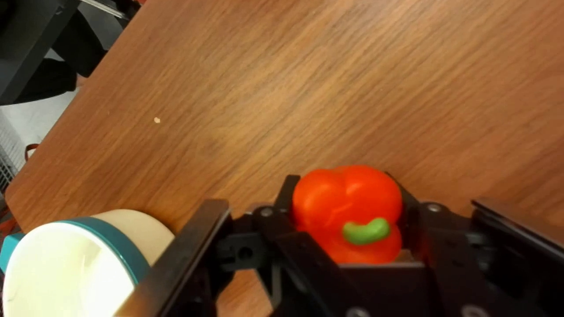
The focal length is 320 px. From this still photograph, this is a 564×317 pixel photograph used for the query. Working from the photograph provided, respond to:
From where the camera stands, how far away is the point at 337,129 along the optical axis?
210 mm

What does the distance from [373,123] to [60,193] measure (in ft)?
0.904

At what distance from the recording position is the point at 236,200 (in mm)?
237

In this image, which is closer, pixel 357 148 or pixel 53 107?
pixel 357 148

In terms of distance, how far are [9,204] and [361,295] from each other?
36.9 cm

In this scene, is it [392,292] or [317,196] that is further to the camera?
[317,196]

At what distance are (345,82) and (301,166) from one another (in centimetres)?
6.2

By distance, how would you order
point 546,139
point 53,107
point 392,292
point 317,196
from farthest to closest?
point 53,107
point 546,139
point 317,196
point 392,292

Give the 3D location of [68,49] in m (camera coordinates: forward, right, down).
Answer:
(0.921, -0.612, -0.313)

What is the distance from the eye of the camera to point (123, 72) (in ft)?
0.843

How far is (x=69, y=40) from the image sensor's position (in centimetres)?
90.6

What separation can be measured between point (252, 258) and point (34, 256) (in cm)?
20.5

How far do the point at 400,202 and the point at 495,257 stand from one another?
3.8 centimetres

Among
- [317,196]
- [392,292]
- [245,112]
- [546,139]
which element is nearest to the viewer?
[392,292]

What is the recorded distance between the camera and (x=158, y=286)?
0.081m

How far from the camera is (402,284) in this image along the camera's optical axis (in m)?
0.090

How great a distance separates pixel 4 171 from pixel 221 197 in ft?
4.901

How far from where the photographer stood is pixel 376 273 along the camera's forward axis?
0.094 meters

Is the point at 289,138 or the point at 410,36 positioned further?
the point at 289,138

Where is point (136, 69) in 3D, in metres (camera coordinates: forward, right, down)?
(0.253, -0.115, -0.071)

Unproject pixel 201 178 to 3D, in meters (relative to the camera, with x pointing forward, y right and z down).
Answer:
(0.244, -0.062, 0.014)

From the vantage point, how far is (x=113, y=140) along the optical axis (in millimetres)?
266

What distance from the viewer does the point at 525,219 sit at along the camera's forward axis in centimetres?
11.4
